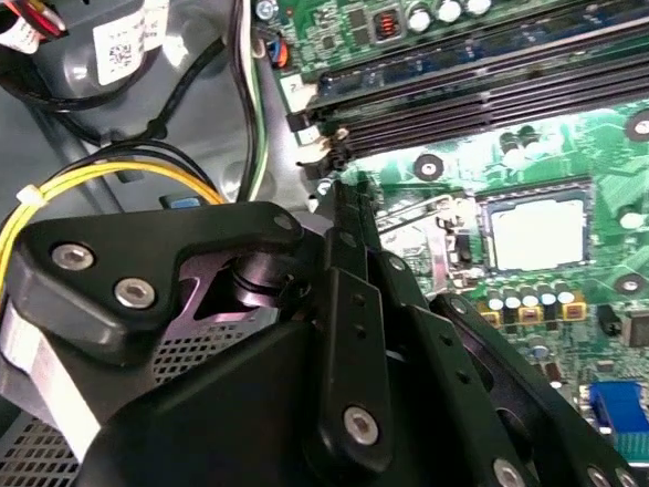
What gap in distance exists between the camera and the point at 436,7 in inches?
5.37

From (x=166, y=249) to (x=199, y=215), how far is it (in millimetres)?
17

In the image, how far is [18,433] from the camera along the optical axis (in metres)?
0.140

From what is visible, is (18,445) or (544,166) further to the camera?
(544,166)

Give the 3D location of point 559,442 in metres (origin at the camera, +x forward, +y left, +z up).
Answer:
(0.088, -0.047, -0.039)

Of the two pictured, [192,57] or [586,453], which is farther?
[192,57]

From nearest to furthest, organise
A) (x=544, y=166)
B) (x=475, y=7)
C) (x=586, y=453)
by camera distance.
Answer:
(x=586, y=453) → (x=475, y=7) → (x=544, y=166)

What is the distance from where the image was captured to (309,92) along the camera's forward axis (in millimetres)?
147

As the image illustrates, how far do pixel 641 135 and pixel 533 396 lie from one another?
0.116 m

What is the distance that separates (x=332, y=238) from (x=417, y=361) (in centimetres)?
4.1

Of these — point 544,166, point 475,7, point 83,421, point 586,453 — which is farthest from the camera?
point 544,166

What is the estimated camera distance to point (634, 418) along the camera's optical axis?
217 millimetres

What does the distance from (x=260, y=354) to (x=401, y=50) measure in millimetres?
120

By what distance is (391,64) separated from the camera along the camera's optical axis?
143 millimetres

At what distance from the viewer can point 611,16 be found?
11.9cm

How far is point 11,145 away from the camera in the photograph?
174 millimetres

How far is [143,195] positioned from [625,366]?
262 mm

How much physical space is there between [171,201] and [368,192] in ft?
0.337

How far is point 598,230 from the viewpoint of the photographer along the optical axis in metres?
0.183

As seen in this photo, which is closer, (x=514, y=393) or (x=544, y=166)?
(x=514, y=393)

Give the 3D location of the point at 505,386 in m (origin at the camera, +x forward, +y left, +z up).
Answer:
(0.105, -0.043, -0.034)

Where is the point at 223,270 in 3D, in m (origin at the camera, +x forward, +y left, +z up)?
(0.112, 0.026, -0.007)

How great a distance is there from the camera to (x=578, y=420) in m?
0.096
